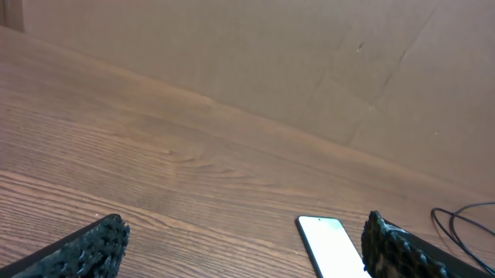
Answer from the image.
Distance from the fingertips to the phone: 0.274 m.
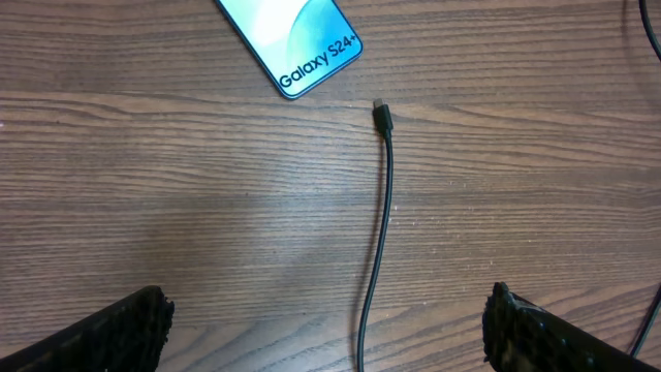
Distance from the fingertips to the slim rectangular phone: 0.215 m.
